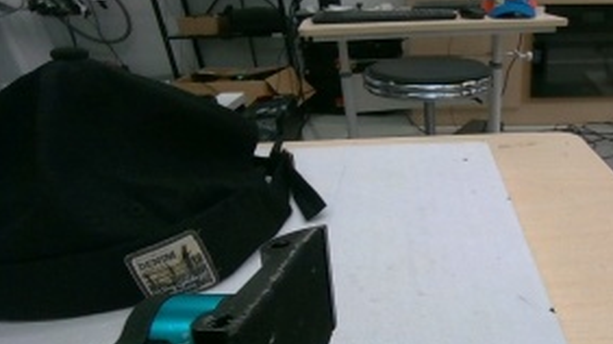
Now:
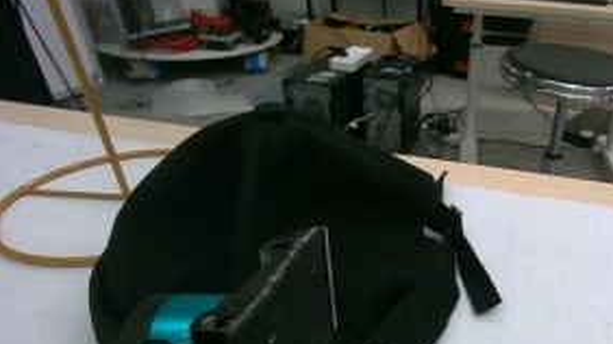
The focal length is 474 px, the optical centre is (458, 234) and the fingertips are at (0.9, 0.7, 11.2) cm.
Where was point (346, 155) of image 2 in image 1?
[151, 90]
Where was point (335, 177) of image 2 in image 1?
[146, 111]
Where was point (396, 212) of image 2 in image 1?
[219, 147]
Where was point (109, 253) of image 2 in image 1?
out of view
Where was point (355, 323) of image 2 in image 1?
[171, 213]
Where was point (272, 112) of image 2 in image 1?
[70, 53]
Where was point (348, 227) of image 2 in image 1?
[165, 152]
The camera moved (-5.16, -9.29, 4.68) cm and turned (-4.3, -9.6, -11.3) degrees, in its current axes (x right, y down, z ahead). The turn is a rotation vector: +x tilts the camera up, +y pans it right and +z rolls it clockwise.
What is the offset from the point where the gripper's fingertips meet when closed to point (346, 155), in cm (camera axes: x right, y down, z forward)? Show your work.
Match in image 1: (151, 90)
Lens distortion: small
Corrected for the turn = (151, 90) rotated by (4.3, 9.6, 11.3) degrees = (281, 17)
Shift in y = 17 − 155 = -138 px
Pixels from centre = 17 − 234 = -217 px
Depth = (focal length × move down − pixels from centre × move ahead) ÷ shift = (474 × (-9.29) − (-217) × 4.68) ÷ (-138) = (-4403.46 − (-1015.56)) ÷ (-138) = -3387.9 ÷ (-138) = 24.6 cm
Right of the camera = (x − centre x) × depth ÷ focal length = (346 − 458) × 24.6 ÷ 474 = -5.8 cm
Down from the camera = (y − centre y) × depth ÷ focal length = (155 − 234) × 24.6 ÷ 474 = -4.1 cm
From the fingertips = (right, down, depth) − fingertips = (-5.8, -4.1, 24.6) − (0.9, 0.7, 11.2) = (-6.7, -4.8, 13.4) cm
Between the fingers? no
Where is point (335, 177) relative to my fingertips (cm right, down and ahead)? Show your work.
Match in image 1: (146, 111)
Lens distortion: small
Corrected for the turn = (146, 111) rotated by (4.3, 9.6, 11.3) degrees = (273, 36)
Shift in y = 36 − 177 = -141 px
Pixels from centre = 36 − 234 = -198 px
Depth = (focal length × move down − pixels from centre × move ahead) ÷ shift = (474 × (-9.29) − (-198) × 4.68) ÷ (-141) = (-4403.46 − (-926.64)) ÷ (-141) = -3476.82 ÷ (-141) = 24.7 cm
Right of the camera = (x − centre x) × depth ÷ focal length = (335 − 458) × 24.7 ÷ 474 = -6.4 cm
Down from the camera = (y − centre y) × depth ÷ focal length = (177 − 234) × 24.7 ÷ 474 = -3.0 cm
From the fingertips = (right, down, depth) − fingertips = (-6.4, -3.0, 24.7) − (0.9, 0.7, 11.2) = (-7.3, -3.7, 13.5) cm
Between the fingers? no
